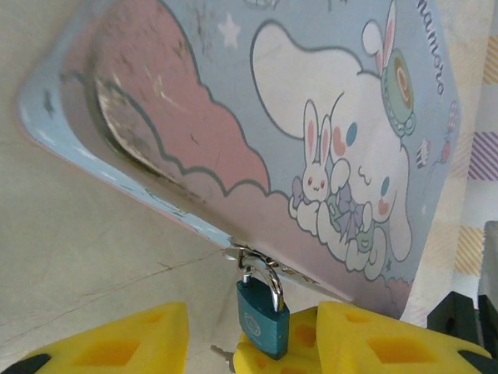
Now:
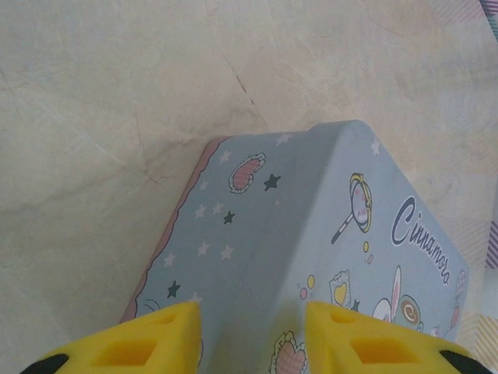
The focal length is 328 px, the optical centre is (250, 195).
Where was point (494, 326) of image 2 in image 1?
[475, 234]
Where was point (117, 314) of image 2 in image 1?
[29, 42]
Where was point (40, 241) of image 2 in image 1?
out of view
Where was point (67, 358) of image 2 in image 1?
on the gripper
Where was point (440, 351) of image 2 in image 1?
on the gripper
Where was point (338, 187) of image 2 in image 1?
out of view
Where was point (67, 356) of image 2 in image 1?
on the gripper
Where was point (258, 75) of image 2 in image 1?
out of view
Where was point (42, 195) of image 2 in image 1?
out of view
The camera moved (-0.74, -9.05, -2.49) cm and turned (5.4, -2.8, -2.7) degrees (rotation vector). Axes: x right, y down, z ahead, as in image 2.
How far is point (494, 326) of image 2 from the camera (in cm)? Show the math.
In image 1: (475, 234)
Lens distortion: small
Corrected for the turn = (475, 234) rotated by (-5.4, 2.8, 2.7) degrees = (501, 279)
Shift in y = 279 − 326 = -47 px
Pixels from centre = 279 − 195 = 84 px
Depth = (focal length × move down − pixels from centre × move ahead) ÷ shift = (328 × (-9.05) − 84 × (-2.49)) ÷ (-47) = (-2968.4 − (-209.16)) ÷ (-47) = -2759.24 ÷ (-47) = 58.7 cm
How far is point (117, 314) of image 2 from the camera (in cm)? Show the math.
In image 1: (29, 42)
Lens distortion: small
Corrected for the turn = (29, 42) rotated by (-5.4, 2.8, 2.7) degrees = (66, 73)
Shift in y = 73 − 314 = -241 px
Pixels from centre = 73 − 195 = -122 px
Depth = (focal length × move down − pixels from centre × move ahead) ÷ shift = (328 × (-9.05) − (-122) × (-2.49)) ÷ (-241) = (-2968.4 − 303.78) ÷ (-241) = -3272.18 ÷ (-241) = 13.6 cm
